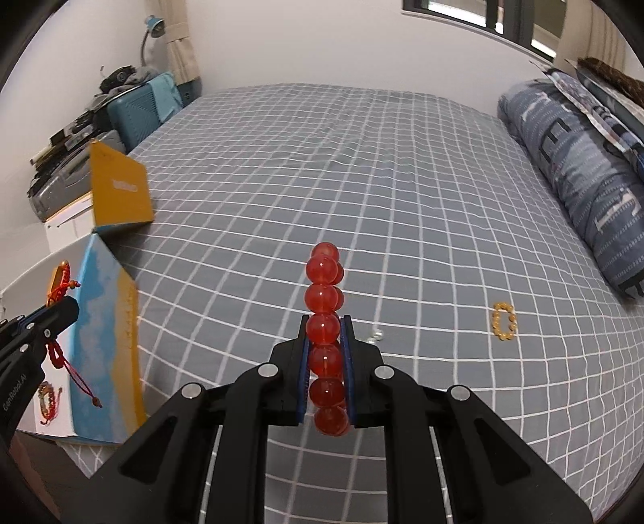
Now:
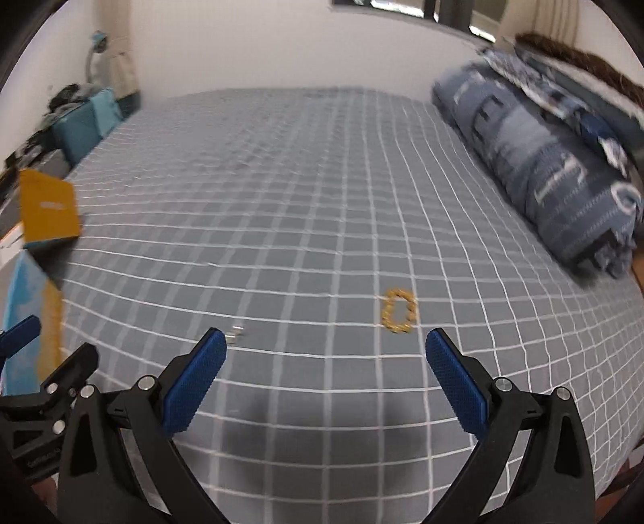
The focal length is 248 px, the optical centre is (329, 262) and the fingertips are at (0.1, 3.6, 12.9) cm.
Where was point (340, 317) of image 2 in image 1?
[460, 325]
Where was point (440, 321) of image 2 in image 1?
[531, 332]
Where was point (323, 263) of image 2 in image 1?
[440, 273]
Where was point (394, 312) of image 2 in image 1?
[500, 322]
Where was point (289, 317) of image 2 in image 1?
[420, 324]
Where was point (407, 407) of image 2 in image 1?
[509, 403]
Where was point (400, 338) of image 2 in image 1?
[505, 345]
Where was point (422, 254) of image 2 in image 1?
[514, 271]
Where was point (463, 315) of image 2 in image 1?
[546, 327]
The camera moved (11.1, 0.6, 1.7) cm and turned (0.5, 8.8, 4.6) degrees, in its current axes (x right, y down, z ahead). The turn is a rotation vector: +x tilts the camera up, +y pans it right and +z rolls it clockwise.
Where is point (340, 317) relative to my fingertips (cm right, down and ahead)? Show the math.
Match in image 1: (460, 325)
Lens distortion: too large to triangulate
Depth ≈ 26.8 cm
Right of the camera = (x − centre x) × depth / focal length = (340 − 329) × 26.8 / 248 = 1.2 cm
Down from the camera = (y − centre y) × depth / focal length = (317 − 262) × 26.8 / 248 = 5.9 cm
From the fingertips = (right, down, depth) − fingertips = (1.2, 5.9, 26.8) − (0.1, 3.6, 12.9) = (1.1, 2.3, 13.9) cm
Is that point where the fingertips would close? no
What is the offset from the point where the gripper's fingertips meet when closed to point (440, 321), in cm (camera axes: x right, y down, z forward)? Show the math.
Match in image 1: (531, 332)
Lens distortion: too large to triangulate
Depth ≈ 26.7 cm
Right of the camera ≈ 13.1 cm
Down from the camera ≈ 7.0 cm
From the fingertips = (right, down, depth) − fingertips = (13.1, 7.0, 26.7) − (0.1, 3.6, 12.9) = (13.0, 3.4, 13.8) cm
Is that point where the fingertips would close? no
